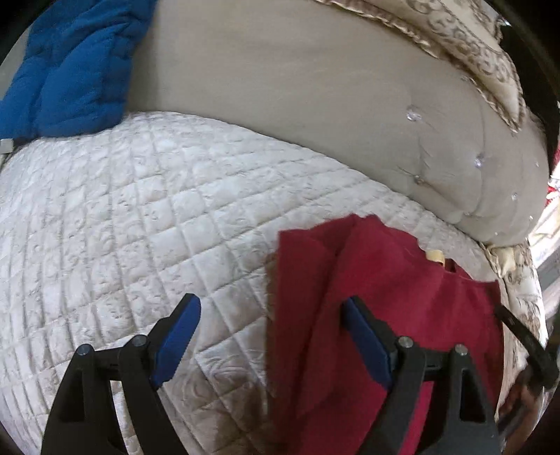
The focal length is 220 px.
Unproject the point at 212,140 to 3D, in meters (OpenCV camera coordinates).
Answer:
(-0.078, -0.132, 0.258)

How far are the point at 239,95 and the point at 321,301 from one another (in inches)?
12.00

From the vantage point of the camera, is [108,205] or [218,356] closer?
[218,356]

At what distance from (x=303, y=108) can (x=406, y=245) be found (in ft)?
0.751

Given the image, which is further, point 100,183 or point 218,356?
point 100,183

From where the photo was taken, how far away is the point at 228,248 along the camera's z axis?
0.577ft

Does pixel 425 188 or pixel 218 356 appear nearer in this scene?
pixel 218 356

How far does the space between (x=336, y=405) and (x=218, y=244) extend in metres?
0.149

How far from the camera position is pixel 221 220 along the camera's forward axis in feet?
0.621

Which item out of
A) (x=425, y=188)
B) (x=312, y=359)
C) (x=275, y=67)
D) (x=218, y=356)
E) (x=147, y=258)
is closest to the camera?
(x=312, y=359)

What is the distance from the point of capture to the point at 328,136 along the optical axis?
0.930ft

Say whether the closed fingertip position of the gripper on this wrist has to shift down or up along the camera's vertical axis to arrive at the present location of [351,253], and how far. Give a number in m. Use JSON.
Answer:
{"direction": "up", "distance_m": 0.025}

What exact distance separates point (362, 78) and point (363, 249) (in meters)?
0.240

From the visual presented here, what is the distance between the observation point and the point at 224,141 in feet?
0.857

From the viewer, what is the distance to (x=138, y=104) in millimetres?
292

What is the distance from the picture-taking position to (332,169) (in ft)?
0.919

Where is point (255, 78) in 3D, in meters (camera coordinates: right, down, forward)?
(-0.022, -0.233, 0.246)

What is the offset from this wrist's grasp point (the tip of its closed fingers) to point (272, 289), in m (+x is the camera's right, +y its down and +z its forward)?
(0.002, 0.005, 0.036)

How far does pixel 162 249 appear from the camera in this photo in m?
0.160

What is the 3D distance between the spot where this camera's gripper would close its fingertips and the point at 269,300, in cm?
3.2

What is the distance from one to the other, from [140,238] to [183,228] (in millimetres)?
40

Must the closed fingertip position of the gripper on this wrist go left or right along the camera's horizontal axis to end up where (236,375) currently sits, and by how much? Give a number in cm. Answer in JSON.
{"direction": "left", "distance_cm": 2.3}

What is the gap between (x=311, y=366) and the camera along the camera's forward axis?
0.106 m

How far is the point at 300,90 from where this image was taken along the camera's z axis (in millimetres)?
246

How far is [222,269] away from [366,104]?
27.9cm

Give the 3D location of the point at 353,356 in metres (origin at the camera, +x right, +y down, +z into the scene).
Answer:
(0.050, 0.071, 0.109)

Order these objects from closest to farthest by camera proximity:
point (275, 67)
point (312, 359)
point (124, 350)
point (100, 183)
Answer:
point (124, 350) → point (312, 359) → point (100, 183) → point (275, 67)
